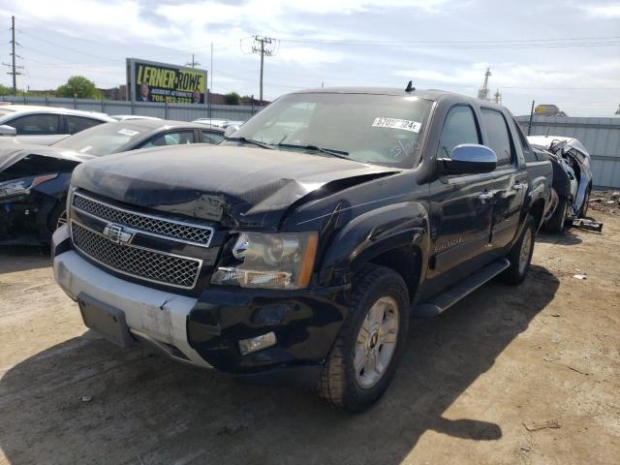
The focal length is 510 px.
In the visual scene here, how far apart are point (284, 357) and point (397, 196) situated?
115 cm

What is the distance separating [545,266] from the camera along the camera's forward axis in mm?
6727

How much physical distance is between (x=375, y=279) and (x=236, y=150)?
130 centimetres

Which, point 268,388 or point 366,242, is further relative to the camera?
point 268,388

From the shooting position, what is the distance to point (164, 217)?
2.45 m

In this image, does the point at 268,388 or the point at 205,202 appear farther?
the point at 268,388

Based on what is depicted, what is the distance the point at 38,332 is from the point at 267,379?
86.4 inches

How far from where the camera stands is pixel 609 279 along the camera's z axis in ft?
20.5

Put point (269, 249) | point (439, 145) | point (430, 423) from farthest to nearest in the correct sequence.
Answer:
point (439, 145), point (430, 423), point (269, 249)

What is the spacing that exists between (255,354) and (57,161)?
13.6 ft

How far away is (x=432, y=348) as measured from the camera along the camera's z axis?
3951 mm

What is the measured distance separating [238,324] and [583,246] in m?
7.44

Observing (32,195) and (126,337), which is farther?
(32,195)

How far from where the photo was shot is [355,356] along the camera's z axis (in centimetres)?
272

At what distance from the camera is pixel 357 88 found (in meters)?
4.02

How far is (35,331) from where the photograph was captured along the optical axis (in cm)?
373

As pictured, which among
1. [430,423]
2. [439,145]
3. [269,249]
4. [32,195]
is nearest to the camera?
[269,249]

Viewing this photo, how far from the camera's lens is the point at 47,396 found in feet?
9.57

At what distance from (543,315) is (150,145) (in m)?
4.55

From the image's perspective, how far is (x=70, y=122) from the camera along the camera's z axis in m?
8.38

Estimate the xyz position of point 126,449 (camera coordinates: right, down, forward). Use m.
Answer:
(-0.90, 1.06, 2.52)

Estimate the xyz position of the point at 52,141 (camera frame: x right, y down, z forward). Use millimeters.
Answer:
(-3697, -1302, 7398)

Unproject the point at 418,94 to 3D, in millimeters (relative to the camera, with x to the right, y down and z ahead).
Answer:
(791, -1011, 3771)
